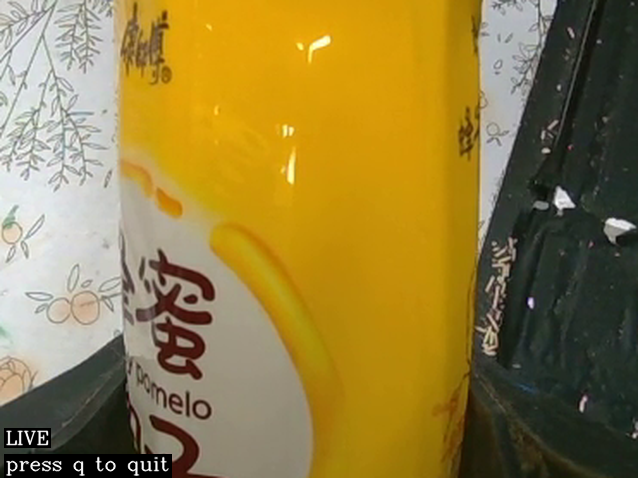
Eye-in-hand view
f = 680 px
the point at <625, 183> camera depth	11.6 inches
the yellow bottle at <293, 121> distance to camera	2.7 inches
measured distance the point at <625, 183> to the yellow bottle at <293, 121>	10.4 inches
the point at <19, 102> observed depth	10.7 inches
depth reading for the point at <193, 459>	3.2 inches
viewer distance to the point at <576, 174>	11.6 inches
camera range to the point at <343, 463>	3.2 inches
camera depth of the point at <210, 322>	3.0 inches
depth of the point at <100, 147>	10.7 inches
